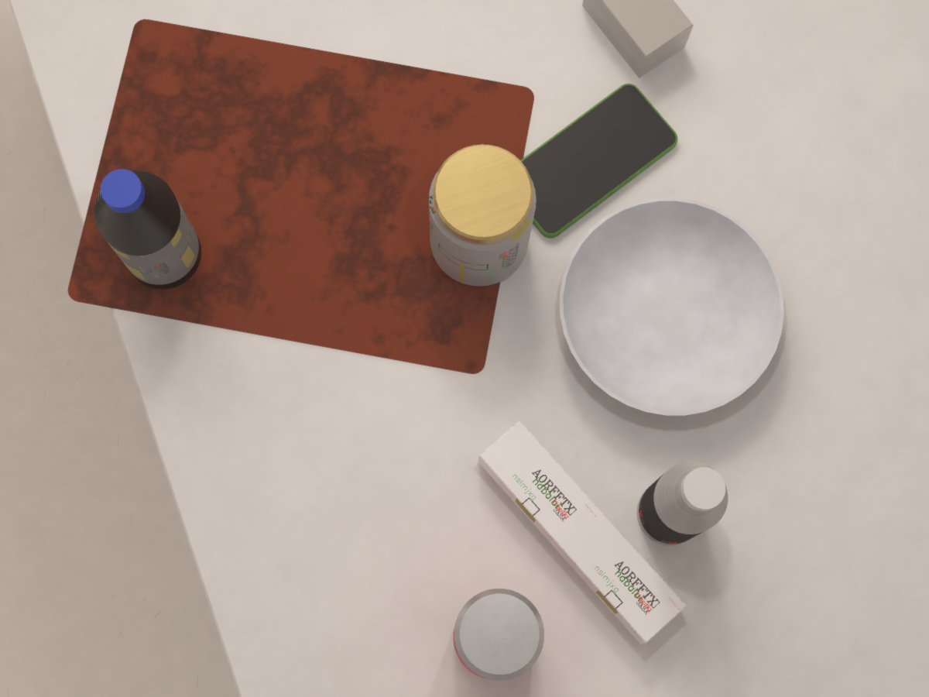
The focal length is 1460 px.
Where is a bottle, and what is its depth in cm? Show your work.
Pixel: (682, 503)
Endpoints: (665, 473), (698, 534)
Apparent size = sqrt((698 - 665)^2 + (534 - 473)^2) = 69 px
Actual size ≈ 5.1 cm
Distance from the camera = focal length * actual size / apparent size = 1460 * 5.1 / 69 = 107.9 cm
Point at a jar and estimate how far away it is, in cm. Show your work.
Pixel: (481, 214)
Endpoints: (430, 215), (533, 215)
Apparent size = 533 - 430 = 103 px
Actual size ≈ 8.1 cm
Distance from the camera = focal length * actual size / apparent size = 1460 * 8.1 / 103 = 114.8 cm
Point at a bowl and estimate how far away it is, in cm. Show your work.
Pixel: (671, 306)
Endpoints: (560, 306), (783, 306)
Apparent size = 783 - 560 = 223 px
Actual size ≈ 18.3 cm
Distance from the camera = focal length * actual size / apparent size = 1460 * 18.3 / 223 = 119.8 cm
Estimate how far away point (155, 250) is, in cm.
114.0
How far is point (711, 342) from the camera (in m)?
1.24
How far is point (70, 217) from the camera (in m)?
2.04
